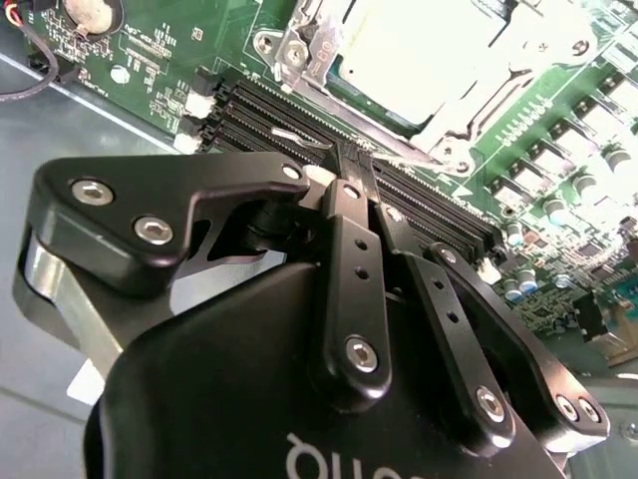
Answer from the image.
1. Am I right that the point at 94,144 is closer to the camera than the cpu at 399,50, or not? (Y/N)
N
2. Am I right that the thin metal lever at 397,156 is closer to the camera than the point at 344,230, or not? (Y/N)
N
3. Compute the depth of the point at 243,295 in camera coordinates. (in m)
Depth: 0.078 m.
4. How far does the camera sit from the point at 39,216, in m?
That's 0.069 m.
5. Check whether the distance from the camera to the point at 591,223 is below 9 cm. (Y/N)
N
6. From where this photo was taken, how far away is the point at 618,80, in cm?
13.4 cm, roughly.
